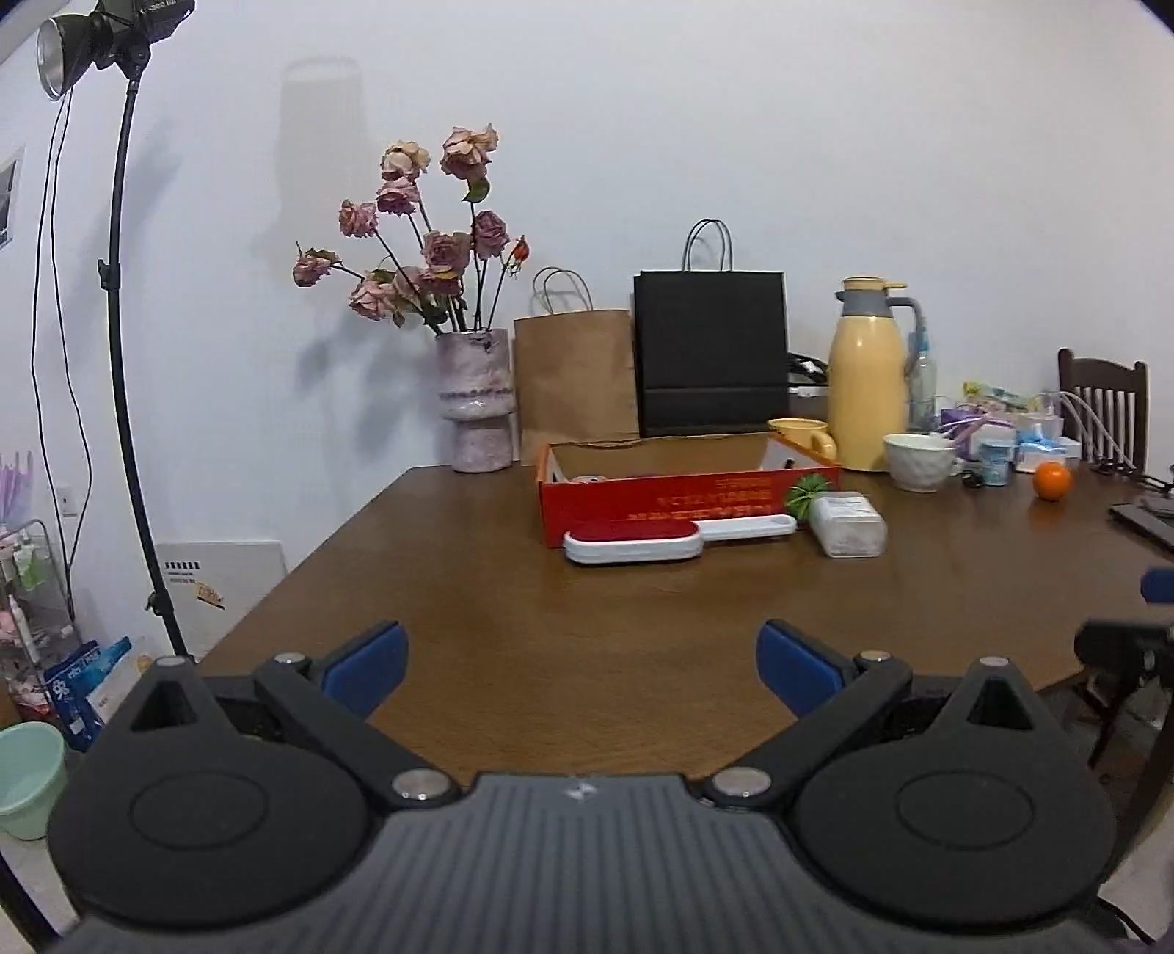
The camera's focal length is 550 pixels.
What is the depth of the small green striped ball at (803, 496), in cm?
59.4
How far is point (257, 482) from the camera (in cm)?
103.4
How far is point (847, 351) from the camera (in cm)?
77.2
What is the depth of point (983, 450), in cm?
68.8
